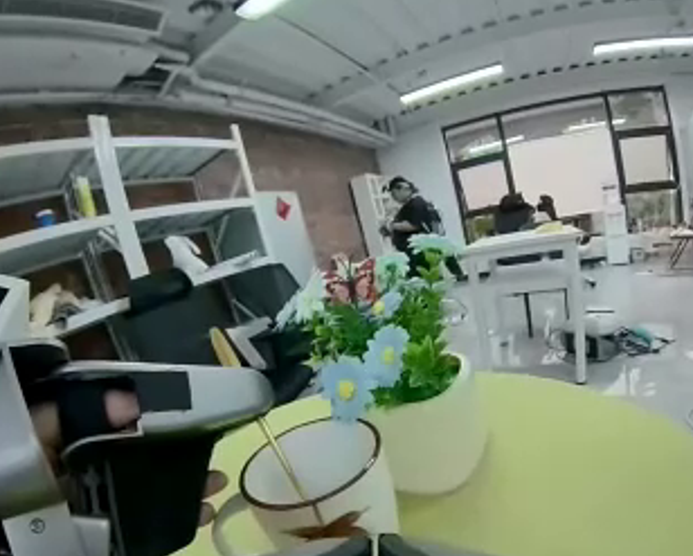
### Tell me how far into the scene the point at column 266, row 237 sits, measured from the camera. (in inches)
104.6 in.

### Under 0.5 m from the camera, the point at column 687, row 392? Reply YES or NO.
NO.

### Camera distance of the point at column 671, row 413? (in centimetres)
110.1 cm.

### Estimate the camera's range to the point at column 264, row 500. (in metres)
0.162 m.

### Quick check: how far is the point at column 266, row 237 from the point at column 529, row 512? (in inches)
103.1 in.

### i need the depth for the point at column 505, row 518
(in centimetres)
19.6 cm.

